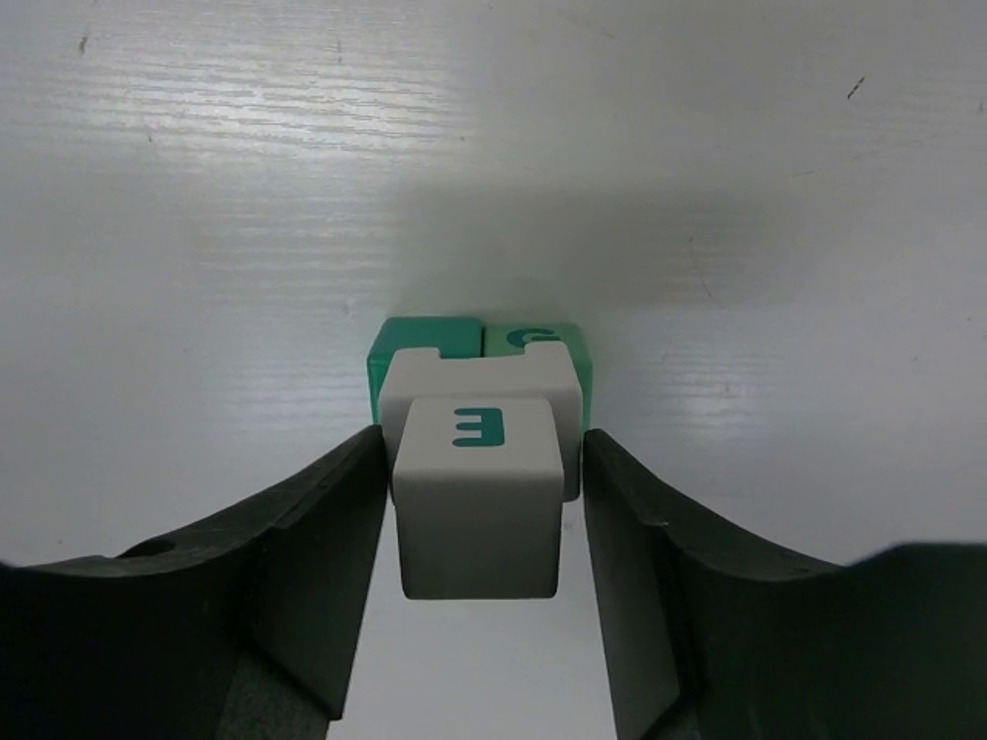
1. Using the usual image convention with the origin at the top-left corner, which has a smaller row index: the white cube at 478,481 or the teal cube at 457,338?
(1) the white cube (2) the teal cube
(2) the teal cube
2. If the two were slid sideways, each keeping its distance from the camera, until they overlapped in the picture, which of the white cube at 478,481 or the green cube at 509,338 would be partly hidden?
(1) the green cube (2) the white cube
(1) the green cube
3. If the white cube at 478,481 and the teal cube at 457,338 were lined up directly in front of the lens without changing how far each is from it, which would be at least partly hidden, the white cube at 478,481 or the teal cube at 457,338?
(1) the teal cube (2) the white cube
(1) the teal cube
